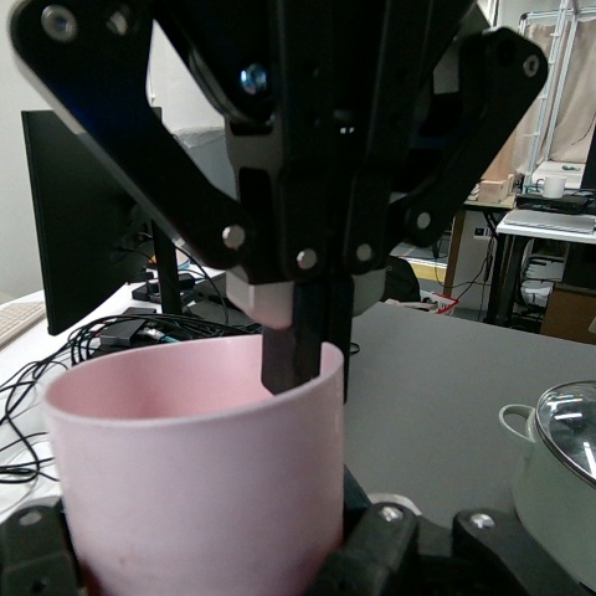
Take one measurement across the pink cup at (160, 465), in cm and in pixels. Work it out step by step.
Real span ≈ 5.8 cm
Edge pixels: (56, 465), (343, 465)
Span in pixels = 343 - 56 = 287 px
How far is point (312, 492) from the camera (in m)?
0.091
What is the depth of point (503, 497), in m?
0.605
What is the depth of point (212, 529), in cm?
8.2
